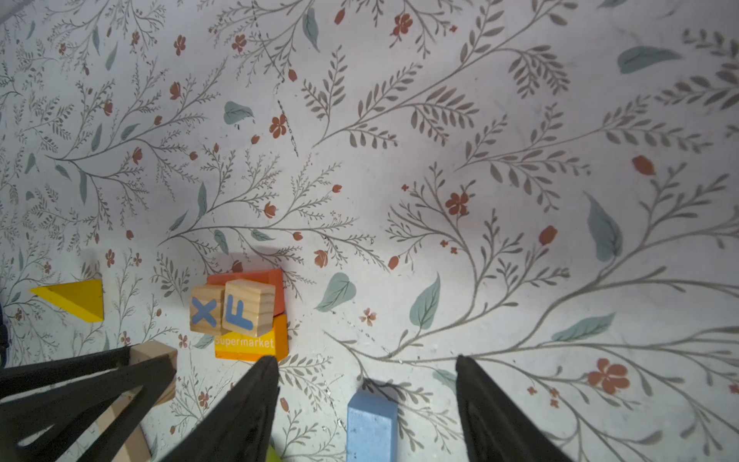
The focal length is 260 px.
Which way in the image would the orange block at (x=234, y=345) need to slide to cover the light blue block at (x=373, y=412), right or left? Right
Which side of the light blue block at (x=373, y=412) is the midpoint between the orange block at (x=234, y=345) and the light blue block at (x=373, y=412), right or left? Left
